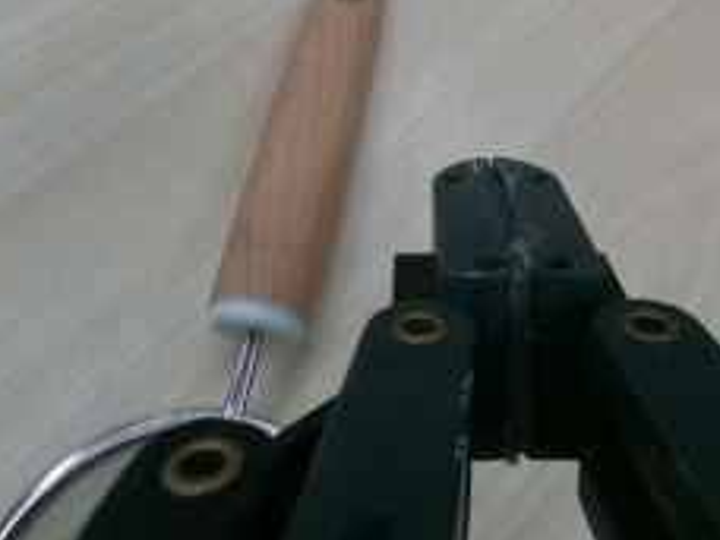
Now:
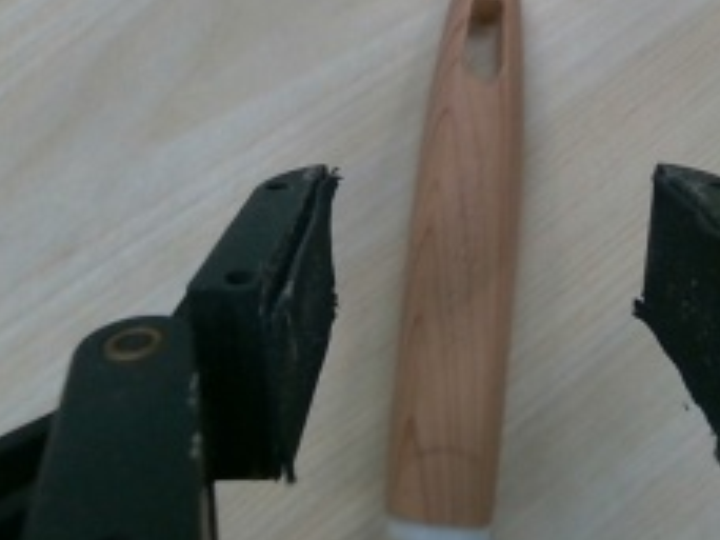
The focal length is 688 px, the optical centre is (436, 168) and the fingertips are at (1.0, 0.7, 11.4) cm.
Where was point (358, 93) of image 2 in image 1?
[95, 22]
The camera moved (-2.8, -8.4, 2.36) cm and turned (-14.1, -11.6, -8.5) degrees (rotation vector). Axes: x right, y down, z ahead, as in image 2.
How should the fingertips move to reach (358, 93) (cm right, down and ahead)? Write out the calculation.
Match in image 1: (95, 22)
Lens distortion: small
Corrected for the turn = (95, 22) rotated by (14.1, 11.6, 8.5) degrees = (270, -191)
Parallax in y = -191 − 93 = -284 px
Pixels from centre = -191 − 168 = -359 px
Depth = (focal length × move down − pixels from centre × move ahead) / parallax = (688 × (-8.4) − (-359) × 2.36) / (-284) = (-5779.2 − (-847.24)) / (-284) = -4931.96 / (-284) = 17.4 cm
Right of the camera = (x − centre x) × depth / focal length = (358 − 436) × 17.4 / 688 = -2.0 cm
Down from the camera = (y − centre y) × depth / focal length = (93 − 168) × 17.4 / 688 = -1.9 cm
From the fingertips = (right, down, depth) − fingertips = (-2.0, -1.9, 17.4) − (1.0, 0.7, 11.4) = (-3.0, -2.6, 6.0) cm
If I closed now, would that point be between the fingertips? no
